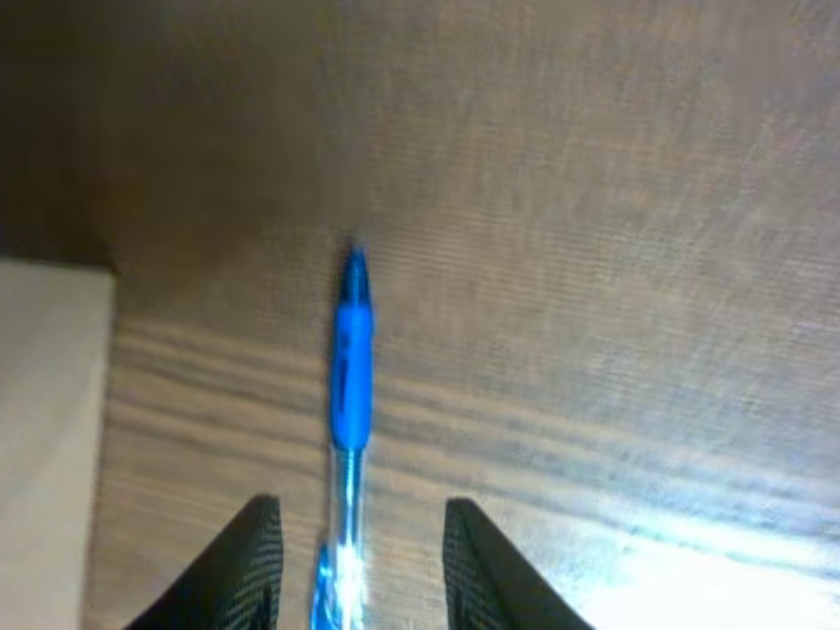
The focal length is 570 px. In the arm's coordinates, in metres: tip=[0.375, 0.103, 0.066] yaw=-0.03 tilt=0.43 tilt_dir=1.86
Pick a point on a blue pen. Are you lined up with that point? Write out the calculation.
Blue pen: at (354, 370)
Spot straight below the gripper: (401, 426)
Gap right in the image ≈ -0.013 m
Gap up in the image ≈ 0.018 m
Image right, in the arm's axes = (cos(yaw), sin(yaw)) = (cos(-0.03), sin(-0.03)) = (1.000, -0.030)
Image up, in the arm's axes = (-sin(yaw), cos(yaw)) = (0.030, 1.000)
Move = gap right * image right + gap up * image up = -0.013 * (1.000, -0.030) + 0.018 * (0.030, 1.000) = (-0.012, 0.018) m
Goal = tip + move = (0.375, 0.103) + (-0.012, 0.018) = (0.363, 0.121) m
Distance to move = sqrt((-0.012)^2 + 0.018^2) = 0.022 m
Lined up (within 0.02 m)? 0.022 >= 0.02, so no
